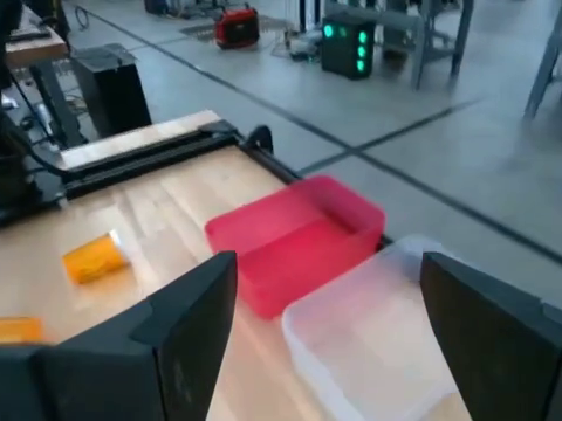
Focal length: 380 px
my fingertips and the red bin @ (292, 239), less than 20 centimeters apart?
No
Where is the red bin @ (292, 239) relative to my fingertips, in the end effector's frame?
Left: 1.0 centimeters, down: 16.1 centimeters, forward: 37.1 centimeters
